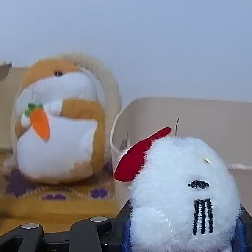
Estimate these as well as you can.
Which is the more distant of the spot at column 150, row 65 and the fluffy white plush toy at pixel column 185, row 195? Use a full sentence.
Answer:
Out of the spot at column 150, row 65 and the fluffy white plush toy at pixel column 185, row 195, the one further from the camera is the spot at column 150, row 65.
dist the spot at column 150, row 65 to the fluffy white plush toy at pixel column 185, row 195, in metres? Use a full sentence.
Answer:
The spot at column 150, row 65 and the fluffy white plush toy at pixel column 185, row 195 sit about 0.45 meters from each other.
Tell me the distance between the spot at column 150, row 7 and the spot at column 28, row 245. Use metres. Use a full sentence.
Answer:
Between the spot at column 150, row 7 and the spot at column 28, row 245, the distance is 0.50 meters.
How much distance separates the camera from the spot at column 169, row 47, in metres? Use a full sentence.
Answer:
By my estimate, the spot at column 169, row 47 is 0.54 meters from the camera.
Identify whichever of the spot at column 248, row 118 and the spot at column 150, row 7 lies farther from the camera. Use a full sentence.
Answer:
Seen from the camera, of the spot at column 248, row 118 and the spot at column 150, row 7 the further one is the spot at column 150, row 7.
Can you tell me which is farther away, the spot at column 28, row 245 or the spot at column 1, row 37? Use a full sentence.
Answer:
Measured from the camera, the farther of the spot at column 28, row 245 and the spot at column 1, row 37 is the spot at column 1, row 37.
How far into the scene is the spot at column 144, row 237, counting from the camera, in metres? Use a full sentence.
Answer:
The camera is separated from the spot at column 144, row 237 by 0.11 meters.
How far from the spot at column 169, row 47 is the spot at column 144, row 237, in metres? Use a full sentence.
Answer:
In the real scene, the spot at column 144, row 237 and the spot at column 169, row 47 are separated by 0.47 meters, point to point.
